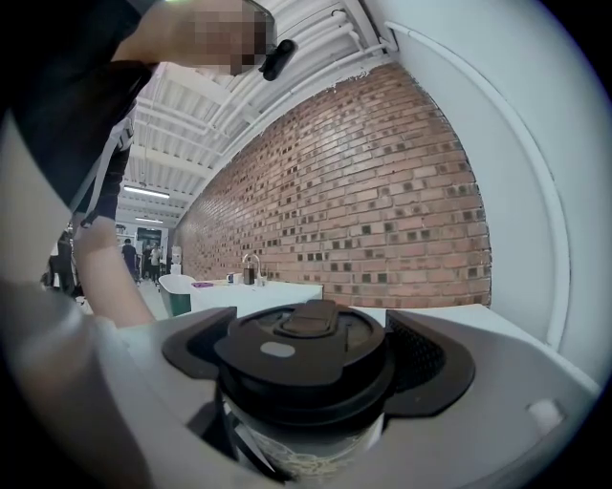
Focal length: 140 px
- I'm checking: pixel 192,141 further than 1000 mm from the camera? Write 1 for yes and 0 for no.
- 1
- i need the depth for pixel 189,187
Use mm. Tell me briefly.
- Approximately 3129 mm.
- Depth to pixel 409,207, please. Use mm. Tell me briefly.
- Somewhere near 590 mm.
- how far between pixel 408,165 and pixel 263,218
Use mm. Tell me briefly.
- Around 1082 mm.
